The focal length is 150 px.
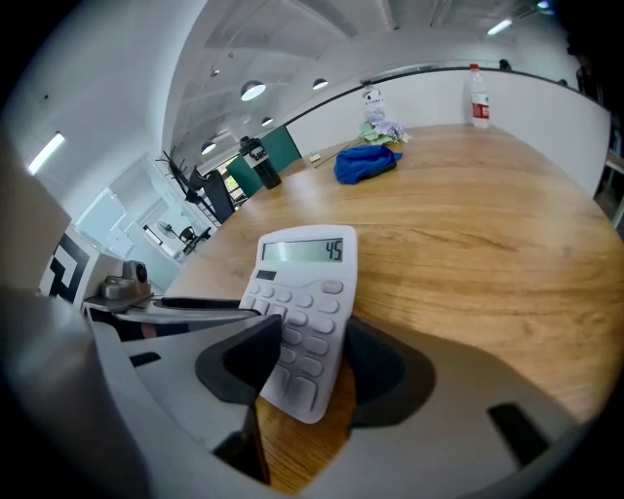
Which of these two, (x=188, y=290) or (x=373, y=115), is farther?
(x=373, y=115)

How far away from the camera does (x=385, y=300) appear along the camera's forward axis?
10.8 centimetres

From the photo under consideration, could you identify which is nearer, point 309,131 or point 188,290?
point 188,290

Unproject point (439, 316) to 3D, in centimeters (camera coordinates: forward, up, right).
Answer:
(8.1, -5.0, 9.0)

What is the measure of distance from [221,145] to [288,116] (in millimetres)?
2956

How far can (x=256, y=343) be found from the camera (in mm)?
66

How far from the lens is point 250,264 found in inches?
8.97

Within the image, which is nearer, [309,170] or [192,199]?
[309,170]

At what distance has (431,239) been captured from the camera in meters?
0.123

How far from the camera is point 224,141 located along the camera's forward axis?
4.062 m

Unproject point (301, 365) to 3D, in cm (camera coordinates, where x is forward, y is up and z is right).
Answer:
(8.2, -8.0, -0.8)

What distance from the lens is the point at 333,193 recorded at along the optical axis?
272 millimetres

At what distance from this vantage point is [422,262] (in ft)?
0.371

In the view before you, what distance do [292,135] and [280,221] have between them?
69.1 centimetres

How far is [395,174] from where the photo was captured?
0.227m

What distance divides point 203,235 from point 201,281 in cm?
132.8

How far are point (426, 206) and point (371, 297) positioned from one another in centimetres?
13.4

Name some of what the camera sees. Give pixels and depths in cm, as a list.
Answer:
- calculator (306, 291): 10.8 cm
